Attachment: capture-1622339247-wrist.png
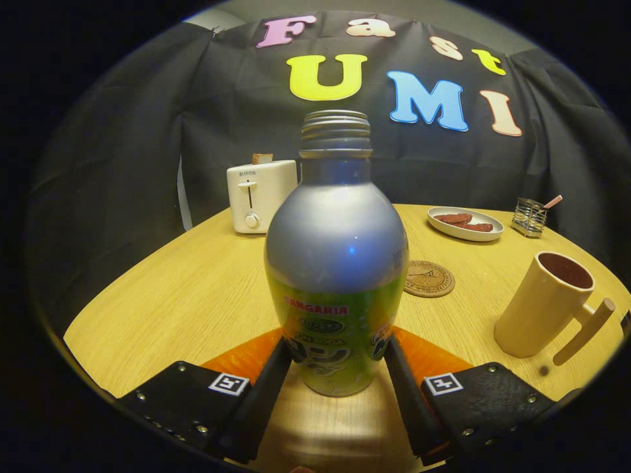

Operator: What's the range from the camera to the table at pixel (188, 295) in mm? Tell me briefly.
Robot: Around 252 millimetres.
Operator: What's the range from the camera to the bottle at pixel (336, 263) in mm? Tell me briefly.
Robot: I'd estimate 72 millimetres.
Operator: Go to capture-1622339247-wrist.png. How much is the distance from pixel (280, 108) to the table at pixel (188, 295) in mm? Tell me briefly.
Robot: Roughly 706 millimetres.
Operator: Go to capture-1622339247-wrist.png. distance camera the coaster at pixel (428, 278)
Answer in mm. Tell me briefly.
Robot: Around 255 millimetres.
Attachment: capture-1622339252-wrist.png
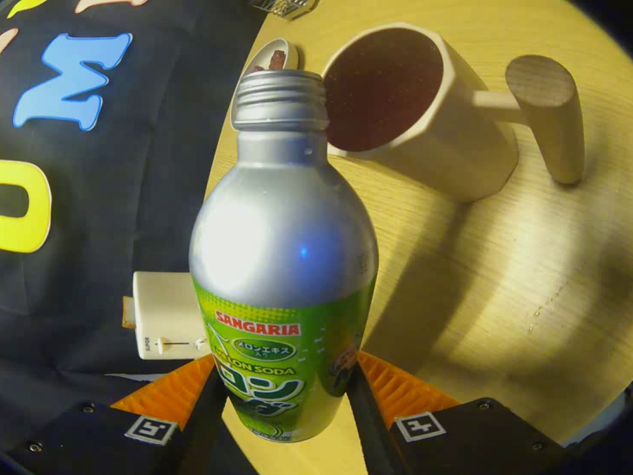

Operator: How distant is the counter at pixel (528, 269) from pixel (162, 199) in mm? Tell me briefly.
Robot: About 705 millimetres, straight-line.
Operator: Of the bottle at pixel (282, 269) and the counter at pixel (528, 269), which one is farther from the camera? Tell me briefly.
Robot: The counter is further.
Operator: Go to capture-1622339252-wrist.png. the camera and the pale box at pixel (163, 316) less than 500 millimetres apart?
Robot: yes
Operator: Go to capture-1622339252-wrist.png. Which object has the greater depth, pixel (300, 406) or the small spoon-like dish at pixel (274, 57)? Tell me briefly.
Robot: The small spoon-like dish at pixel (274, 57) is more distant.
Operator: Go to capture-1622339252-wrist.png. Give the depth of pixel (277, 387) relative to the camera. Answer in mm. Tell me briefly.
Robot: Roughly 93 millimetres.
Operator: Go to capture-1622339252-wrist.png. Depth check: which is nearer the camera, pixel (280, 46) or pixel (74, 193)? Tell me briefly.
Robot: pixel (280, 46)
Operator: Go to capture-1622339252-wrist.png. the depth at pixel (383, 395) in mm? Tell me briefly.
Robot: It's about 96 millimetres away.
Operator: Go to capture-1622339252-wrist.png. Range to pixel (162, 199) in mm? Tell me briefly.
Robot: 611 millimetres from the camera.
